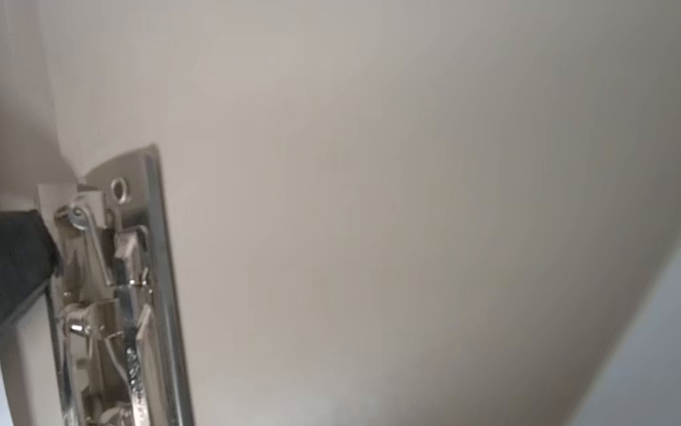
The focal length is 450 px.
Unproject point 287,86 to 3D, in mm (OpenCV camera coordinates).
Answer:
(-9, -19, 76)

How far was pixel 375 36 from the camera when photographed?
7.0 cm

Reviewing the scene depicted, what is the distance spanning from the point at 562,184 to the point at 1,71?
0.146 meters

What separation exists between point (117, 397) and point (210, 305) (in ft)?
0.134

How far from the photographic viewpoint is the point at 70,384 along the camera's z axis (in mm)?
98

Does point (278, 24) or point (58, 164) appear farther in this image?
point (58, 164)

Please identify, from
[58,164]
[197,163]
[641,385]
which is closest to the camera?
[641,385]

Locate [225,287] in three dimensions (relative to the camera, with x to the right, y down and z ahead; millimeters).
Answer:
(-23, 14, 84)

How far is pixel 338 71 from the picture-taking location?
2.86 inches

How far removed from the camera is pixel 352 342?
74mm

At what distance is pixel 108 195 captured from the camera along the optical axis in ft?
0.327

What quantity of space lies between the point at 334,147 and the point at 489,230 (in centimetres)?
2.4

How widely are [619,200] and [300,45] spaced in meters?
0.046

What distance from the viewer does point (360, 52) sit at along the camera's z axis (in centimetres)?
7.1

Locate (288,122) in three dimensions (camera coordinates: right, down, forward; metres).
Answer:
(-0.009, -0.013, 0.075)

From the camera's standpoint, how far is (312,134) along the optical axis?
7.4 centimetres

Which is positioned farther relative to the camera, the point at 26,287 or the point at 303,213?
the point at 26,287

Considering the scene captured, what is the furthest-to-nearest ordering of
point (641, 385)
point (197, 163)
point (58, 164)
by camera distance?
point (58, 164) > point (197, 163) > point (641, 385)

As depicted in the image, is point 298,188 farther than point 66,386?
No

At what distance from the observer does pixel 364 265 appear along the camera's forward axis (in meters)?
0.072

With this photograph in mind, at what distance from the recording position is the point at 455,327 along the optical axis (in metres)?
0.068

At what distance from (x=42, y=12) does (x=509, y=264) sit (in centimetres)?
12.4

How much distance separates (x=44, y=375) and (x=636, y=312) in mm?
144
